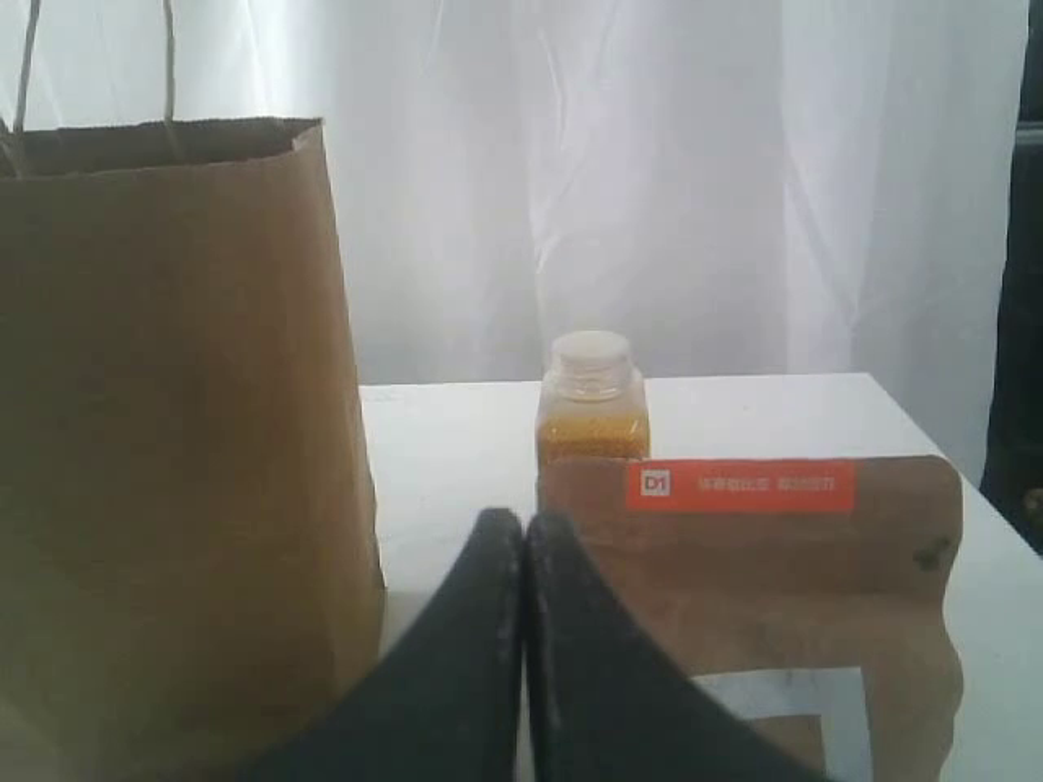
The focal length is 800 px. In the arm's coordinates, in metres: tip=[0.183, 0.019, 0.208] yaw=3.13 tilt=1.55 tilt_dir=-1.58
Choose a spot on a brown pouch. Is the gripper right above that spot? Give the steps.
Brown pouch: pixel (766, 603)
Spot straight below the gripper: below the picture
Error right in the picture ≈ 0.067 m
Error up in the picture ≈ 0.091 m
Picture right, in the arm's axes = (cos(yaw), sin(yaw)) = (cos(3.13), sin(3.13)) = (-1.000, 0.012)
Picture up, in the arm's axes = (-sin(yaw), cos(yaw)) = (-0.012, -1.000)
Move = error right × picture right + error up × picture up = 0.067 × (-1.000, 0.012) + 0.091 × (-0.012, -1.000) = (-0.068, -0.090) m
New position = tip + move = (0.183, 0.019) + (-0.068, -0.090) = (0.115, -0.071) m
Distance to move = √((-0.068)² + (-0.090)²) = 0.113 m
Lined up (within 0.02 m)? 0.113 ≥ 0.02, so no
